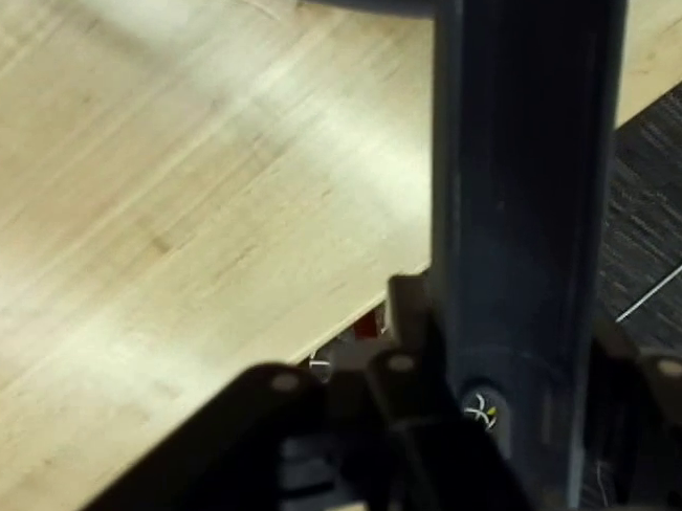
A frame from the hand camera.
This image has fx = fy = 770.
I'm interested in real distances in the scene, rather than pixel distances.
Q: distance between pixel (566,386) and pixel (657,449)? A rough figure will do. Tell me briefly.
The 3D distance between pixel (566,386) and pixel (657,449) comes to 2 centimeters.

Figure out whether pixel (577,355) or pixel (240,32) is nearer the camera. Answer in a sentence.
For pixel (240,32) versus pixel (577,355), closer to the camera is pixel (577,355).

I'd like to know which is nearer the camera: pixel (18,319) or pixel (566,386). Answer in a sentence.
Of pixel (18,319) and pixel (566,386), the lower depth value goes to pixel (566,386).

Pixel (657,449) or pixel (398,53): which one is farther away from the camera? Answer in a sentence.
As for pixel (657,449) and pixel (398,53), the farther away is pixel (398,53).

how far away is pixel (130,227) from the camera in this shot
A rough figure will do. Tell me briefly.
The distance from the camera to pixel (130,227) is 27 centimeters.

